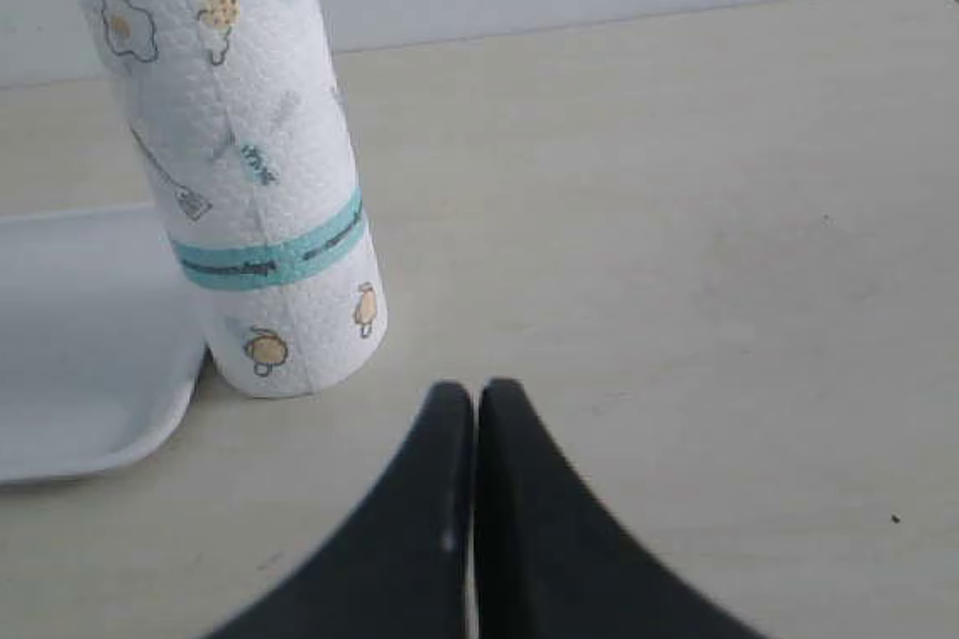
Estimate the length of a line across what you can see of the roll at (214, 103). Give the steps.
Physical size ≈ 7.8 cm
Edges: (132, 133), (333, 62)
Size in the image = √((333 - 132)² + (133 - 62)²) = 213 px
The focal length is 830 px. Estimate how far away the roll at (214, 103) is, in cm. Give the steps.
Distance = focal length × physical size / size in the image = 830 × 7.8 / 213 = 30.4 cm
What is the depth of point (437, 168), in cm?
52.4
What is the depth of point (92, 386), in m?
0.390
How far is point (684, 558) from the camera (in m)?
0.289
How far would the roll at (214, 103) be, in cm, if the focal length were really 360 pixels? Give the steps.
Distance = focal length × physical size / size in the image = 360 × 7.8 / 213 = 13.2 cm
